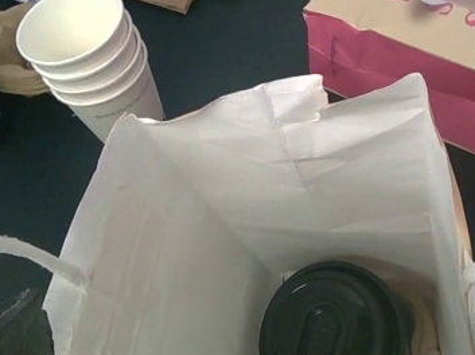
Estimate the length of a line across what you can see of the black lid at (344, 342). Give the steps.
Actual size: about 8.3 cm
Opposite edges: (260, 342), (408, 342)
Apparent size = 408 - 260 = 148 px
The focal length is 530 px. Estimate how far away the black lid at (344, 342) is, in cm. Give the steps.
Depth = focal length * actual size / apparent size = 530 * 8.3 / 148 = 29.7 cm
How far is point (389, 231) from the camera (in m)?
0.288
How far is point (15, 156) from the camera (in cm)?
55.1
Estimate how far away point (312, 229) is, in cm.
29.0
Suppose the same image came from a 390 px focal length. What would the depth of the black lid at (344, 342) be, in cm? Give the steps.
Depth = focal length * actual size / apparent size = 390 * 8.3 / 148 = 21.9 cm
